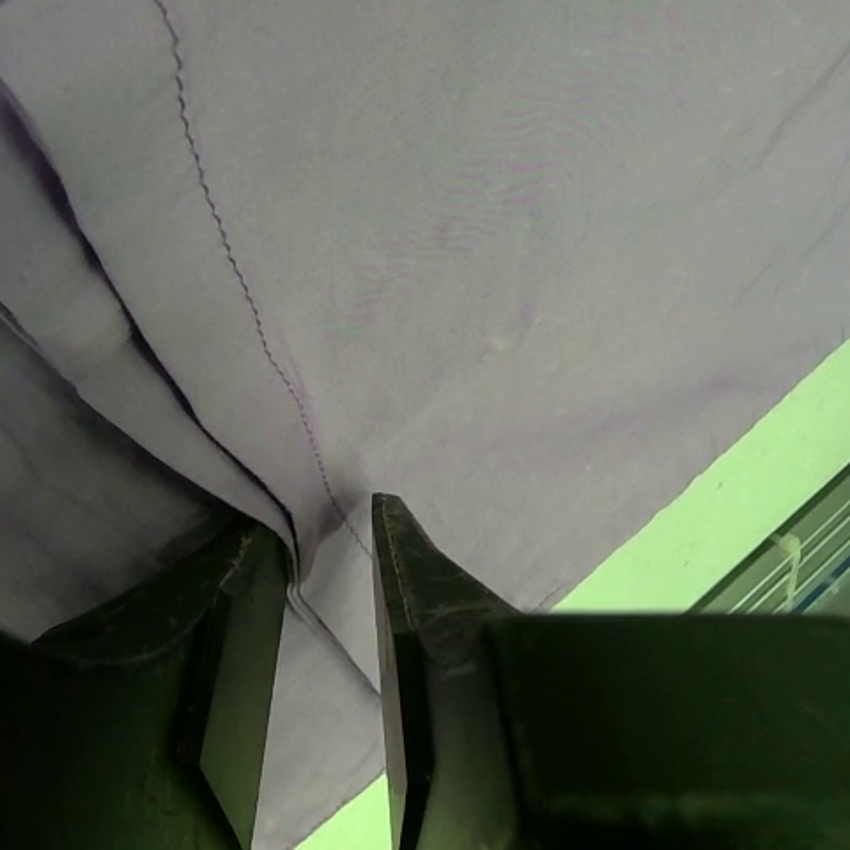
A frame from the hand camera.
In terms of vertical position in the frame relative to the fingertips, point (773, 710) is further down.
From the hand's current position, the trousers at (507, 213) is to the right.
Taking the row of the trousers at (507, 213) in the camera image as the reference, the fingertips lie below it.
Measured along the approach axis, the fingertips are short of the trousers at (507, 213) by 50 millimetres.
